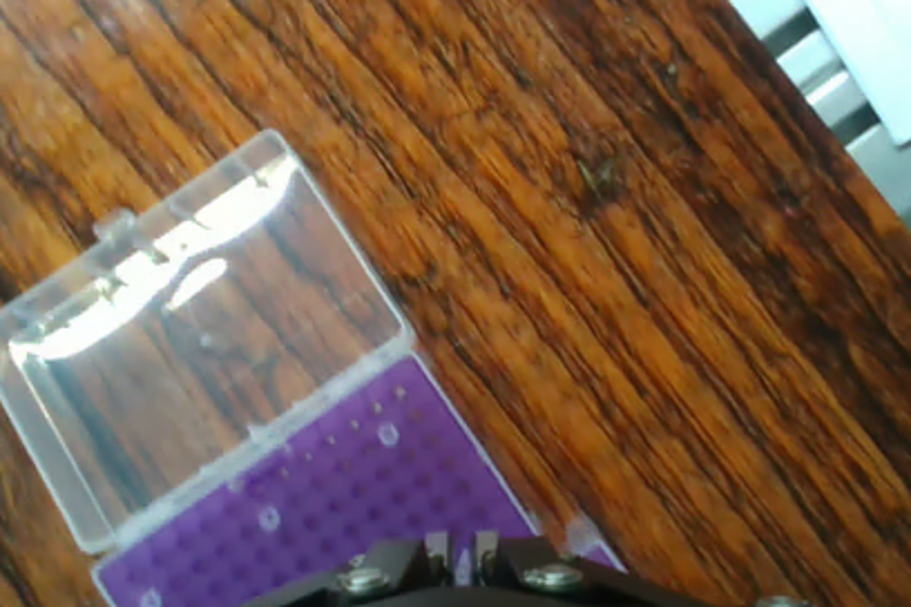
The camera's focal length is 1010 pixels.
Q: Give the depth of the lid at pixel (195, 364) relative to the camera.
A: About 359 millimetres from the camera.
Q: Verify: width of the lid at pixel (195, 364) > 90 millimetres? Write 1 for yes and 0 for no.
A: 1
